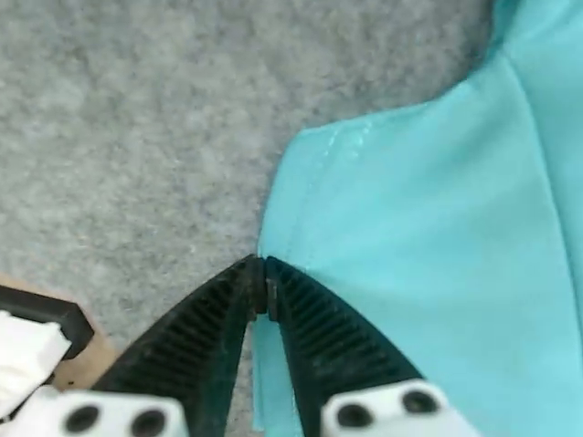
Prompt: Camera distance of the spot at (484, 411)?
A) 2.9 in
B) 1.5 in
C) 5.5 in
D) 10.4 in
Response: C)

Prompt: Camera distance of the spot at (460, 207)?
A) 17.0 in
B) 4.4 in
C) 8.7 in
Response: B)

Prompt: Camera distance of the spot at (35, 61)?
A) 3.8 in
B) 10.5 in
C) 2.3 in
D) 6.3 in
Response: A)

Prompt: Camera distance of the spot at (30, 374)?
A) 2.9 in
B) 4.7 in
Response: B)

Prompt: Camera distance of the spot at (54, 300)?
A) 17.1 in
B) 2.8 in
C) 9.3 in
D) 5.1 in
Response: D)

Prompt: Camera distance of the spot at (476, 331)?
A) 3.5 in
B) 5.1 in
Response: B)

